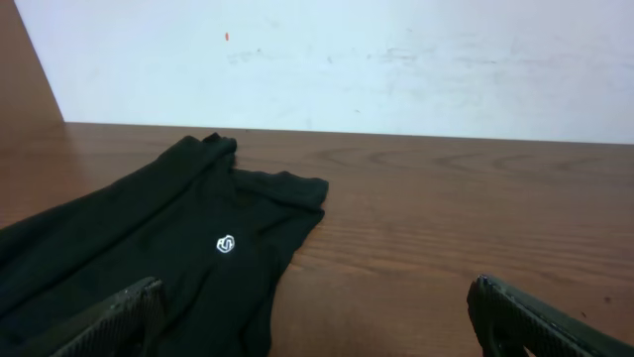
Sideways distance, fingertips to the small white logo? Say it as you would aloud.
=> left by nine centimetres
In the approach direction, what's the distance between the fingertips and the dark garment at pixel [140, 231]? Say it as you would aloud.
=> twenty-two centimetres
Which way is the dark garment from the gripper, left or right?
=> left
how far away is the small white logo from the camera in this shot
Say it as you would aloud.
=> thirty centimetres
